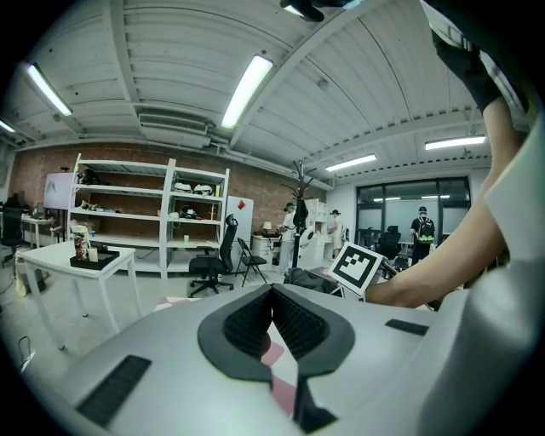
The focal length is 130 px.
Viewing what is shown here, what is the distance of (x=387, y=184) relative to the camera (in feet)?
11.006

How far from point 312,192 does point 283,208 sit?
139.5cm

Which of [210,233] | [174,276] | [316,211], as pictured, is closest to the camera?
[174,276]

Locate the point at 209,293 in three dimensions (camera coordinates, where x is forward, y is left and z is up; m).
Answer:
(1.609, 0.912, -1.061)

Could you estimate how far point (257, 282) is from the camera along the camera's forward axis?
87.38 inches

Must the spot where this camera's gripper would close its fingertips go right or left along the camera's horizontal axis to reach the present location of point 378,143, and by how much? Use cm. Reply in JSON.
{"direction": "right", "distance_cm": 224.5}

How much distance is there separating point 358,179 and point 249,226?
3861mm

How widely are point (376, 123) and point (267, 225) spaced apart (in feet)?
10.269

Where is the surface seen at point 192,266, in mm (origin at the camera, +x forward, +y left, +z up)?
(1463, 1024, -596)

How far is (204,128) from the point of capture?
6.251 ft

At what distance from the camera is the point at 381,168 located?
297.9 centimetres

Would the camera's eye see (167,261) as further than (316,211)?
No

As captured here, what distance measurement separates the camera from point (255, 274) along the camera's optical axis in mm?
2516

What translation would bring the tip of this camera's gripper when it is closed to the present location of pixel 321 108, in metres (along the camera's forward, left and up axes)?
(1.442, -0.755, 1.784)

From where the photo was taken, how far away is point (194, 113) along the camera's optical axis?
1605 millimetres

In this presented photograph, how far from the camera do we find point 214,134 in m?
2.227

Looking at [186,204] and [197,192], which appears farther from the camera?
[186,204]

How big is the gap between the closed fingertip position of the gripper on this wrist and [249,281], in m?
2.389

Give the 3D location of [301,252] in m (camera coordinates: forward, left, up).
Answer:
(3.822, -0.882, -0.993)

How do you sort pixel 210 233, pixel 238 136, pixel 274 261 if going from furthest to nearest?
1. pixel 274 261
2. pixel 210 233
3. pixel 238 136

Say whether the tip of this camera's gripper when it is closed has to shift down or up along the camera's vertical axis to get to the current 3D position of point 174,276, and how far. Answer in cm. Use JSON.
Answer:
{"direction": "down", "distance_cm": 93.3}

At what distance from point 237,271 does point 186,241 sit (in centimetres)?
108.8

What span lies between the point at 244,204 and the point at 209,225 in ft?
3.157

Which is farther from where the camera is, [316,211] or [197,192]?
[316,211]

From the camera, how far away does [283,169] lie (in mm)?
3122

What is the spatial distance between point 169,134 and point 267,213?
9.260 feet

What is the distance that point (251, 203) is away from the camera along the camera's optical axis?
2.512 meters
